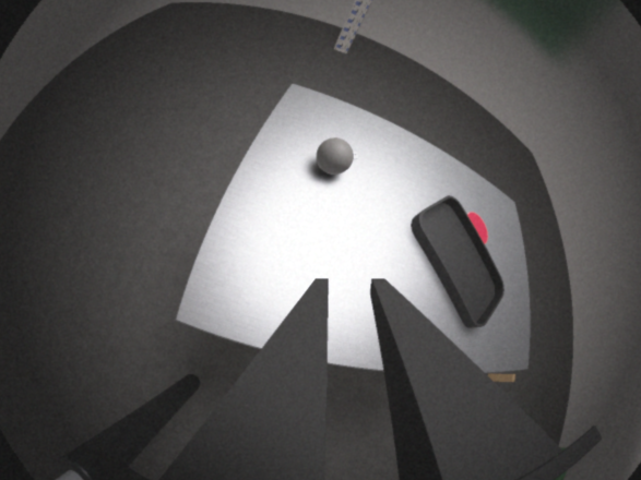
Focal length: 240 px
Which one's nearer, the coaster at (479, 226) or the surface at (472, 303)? surface at (472, 303)
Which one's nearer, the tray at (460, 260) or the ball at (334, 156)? ball
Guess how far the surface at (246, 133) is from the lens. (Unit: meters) 1.529
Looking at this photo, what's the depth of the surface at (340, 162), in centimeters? 35.8
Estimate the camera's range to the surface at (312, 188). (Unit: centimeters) 38.5
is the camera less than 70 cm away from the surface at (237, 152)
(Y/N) N
